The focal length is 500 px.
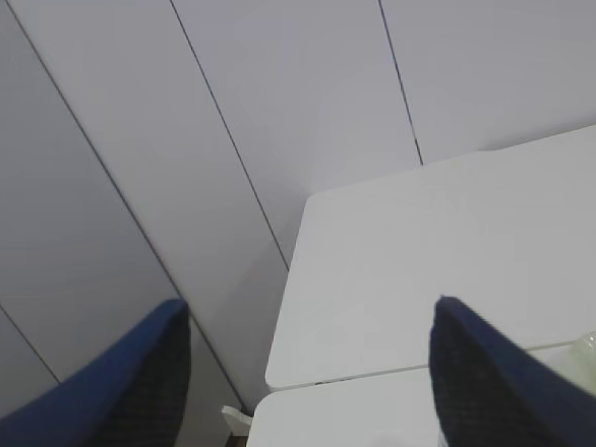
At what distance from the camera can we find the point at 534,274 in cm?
70.3

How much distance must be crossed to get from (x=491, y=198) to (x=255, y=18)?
22.24 inches

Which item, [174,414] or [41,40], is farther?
[41,40]

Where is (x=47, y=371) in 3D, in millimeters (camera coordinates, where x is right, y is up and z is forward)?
(-479, -282, 979)

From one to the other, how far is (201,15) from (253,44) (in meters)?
0.114

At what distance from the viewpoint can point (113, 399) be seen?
8.0cm

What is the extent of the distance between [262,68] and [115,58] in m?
0.311

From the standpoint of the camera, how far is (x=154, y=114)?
1.097m

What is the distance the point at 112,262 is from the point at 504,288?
852 millimetres

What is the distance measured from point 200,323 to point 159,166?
0.488 metres

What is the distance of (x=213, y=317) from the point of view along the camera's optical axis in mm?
1403

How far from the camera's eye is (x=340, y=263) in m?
0.892

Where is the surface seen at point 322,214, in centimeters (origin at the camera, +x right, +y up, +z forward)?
(5.4, 1.9, 107.6)

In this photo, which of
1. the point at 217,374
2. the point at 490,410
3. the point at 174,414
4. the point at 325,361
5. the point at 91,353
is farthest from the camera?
the point at 217,374

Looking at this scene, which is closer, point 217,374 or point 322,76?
point 322,76

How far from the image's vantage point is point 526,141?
1.052 metres

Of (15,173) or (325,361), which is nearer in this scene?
(325,361)

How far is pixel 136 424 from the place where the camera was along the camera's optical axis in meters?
0.090

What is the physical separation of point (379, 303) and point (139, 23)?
723mm

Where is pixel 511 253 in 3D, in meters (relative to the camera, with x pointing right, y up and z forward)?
(0.321, -0.045, 0.759)

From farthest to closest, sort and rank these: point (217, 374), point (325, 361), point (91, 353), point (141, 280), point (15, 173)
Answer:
1. point (217, 374)
2. point (141, 280)
3. point (91, 353)
4. point (15, 173)
5. point (325, 361)

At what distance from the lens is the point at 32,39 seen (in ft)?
3.401

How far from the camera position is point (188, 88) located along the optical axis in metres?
1.059
